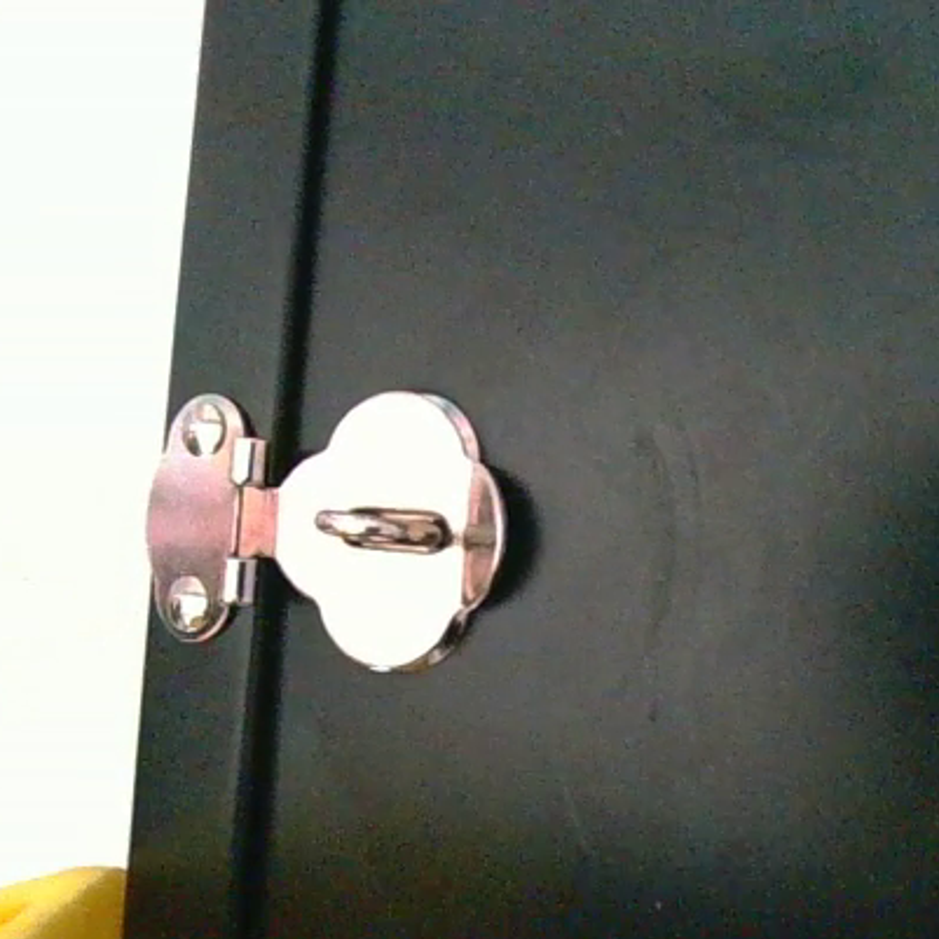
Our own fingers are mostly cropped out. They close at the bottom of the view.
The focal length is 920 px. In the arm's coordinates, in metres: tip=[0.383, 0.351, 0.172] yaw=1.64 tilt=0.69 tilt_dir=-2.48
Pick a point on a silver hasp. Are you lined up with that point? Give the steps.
Silver hasp: at (357, 535)
Where the gripper would land if it went straight down: (568, 912)
Gap right in the image ≈ -0.005 m
Gap up in the image ≈ 0.035 m
Image right, in the arm's axes = (cos(yaw), sin(yaw)) = (cos(1.64), sin(1.64)) = (-0.069, 0.998)
Image up, in the arm's axes = (-sin(yaw), cos(yaw)) = (-0.998, -0.069)
Move = gap right × image right + gap up × image up = -0.005 × (-0.069, 0.998) + 0.035 × (-0.998, -0.069) = (-0.035, -0.007) m
Target = tip + move = (0.383, 0.351) + (-0.035, -0.007) = (0.348, 0.344) m
Distance to move = √((-0.035)² + (-0.007)²) = 0.036 m
Lined up (within 0.02 m)? 0.036 ≥ 0.02, so no
